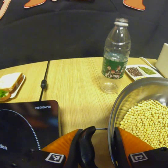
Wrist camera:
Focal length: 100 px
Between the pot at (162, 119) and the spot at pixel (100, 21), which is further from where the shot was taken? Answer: I think the spot at pixel (100, 21).
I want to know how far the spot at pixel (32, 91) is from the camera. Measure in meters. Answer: Its depth is about 0.291 m.
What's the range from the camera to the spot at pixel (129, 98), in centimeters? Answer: Roughly 18.0 cm.
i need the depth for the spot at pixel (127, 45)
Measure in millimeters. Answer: It's about 181 mm away.
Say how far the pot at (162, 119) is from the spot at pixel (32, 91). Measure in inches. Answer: It comes to 15.1 in.
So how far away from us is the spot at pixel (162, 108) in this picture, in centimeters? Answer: The spot at pixel (162, 108) sits about 18.3 cm away.
